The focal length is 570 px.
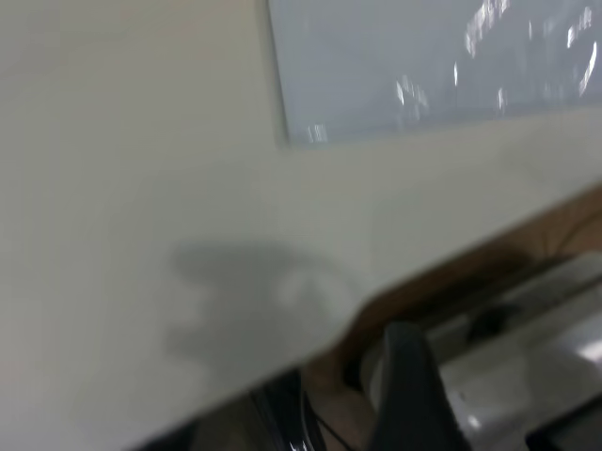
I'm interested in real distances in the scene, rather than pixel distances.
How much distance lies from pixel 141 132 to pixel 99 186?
6.0cm

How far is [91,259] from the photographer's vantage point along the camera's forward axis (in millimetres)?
502

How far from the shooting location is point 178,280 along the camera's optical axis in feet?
1.661

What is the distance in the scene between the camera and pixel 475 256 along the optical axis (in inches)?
49.19

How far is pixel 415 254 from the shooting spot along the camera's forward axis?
52.0cm

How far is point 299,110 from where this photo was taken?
0.512 m

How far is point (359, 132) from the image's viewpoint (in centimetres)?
51.5

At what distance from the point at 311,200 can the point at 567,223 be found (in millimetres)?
938

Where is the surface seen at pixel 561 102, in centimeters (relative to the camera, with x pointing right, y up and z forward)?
(22.8, 11.7, 52.3)

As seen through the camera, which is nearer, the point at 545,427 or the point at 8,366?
the point at 8,366

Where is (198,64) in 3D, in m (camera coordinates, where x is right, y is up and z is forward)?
(-0.096, 0.148, 0.507)

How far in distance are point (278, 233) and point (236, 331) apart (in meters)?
0.094

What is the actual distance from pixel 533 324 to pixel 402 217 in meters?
0.401

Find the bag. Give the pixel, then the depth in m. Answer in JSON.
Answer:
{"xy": [422, 67], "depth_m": 0.517}

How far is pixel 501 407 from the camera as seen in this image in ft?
2.574

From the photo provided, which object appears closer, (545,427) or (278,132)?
(278,132)

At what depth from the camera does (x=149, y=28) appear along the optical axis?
50.5 centimetres

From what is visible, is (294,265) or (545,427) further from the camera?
(545,427)
